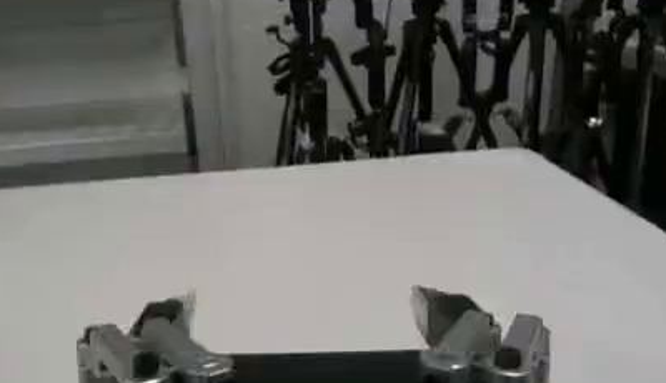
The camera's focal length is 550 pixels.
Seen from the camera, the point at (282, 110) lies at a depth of 63.8 inches.
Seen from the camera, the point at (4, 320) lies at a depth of 14.8 inches.
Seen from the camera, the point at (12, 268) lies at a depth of 17.7 inches.
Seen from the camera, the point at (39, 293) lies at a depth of 16.1 inches.
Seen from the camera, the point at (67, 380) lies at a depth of 12.4 inches.
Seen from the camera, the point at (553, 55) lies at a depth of 51.4 inches.
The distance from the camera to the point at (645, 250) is 17.3 inches.
